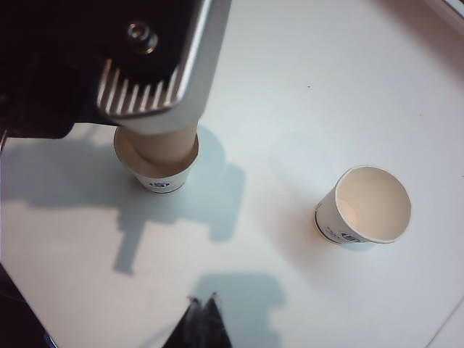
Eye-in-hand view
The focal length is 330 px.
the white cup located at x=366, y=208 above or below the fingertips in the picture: Above.
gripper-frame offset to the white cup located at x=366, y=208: 15.2 centimeters to the right, 14.8 centimeters down, 23.9 centimeters forward.
